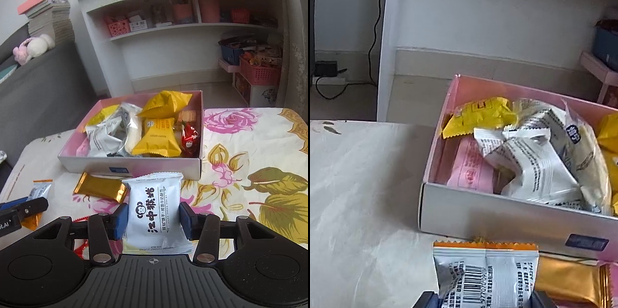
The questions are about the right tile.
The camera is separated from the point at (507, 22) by 116 cm.
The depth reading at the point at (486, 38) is 118 cm.
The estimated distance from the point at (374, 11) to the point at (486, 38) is 36 cm.
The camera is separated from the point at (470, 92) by 41 cm.
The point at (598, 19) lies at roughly 116 cm from the camera.
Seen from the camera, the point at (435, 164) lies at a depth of 29 cm.
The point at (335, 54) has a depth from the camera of 110 cm.
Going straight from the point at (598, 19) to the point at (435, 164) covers 108 cm.
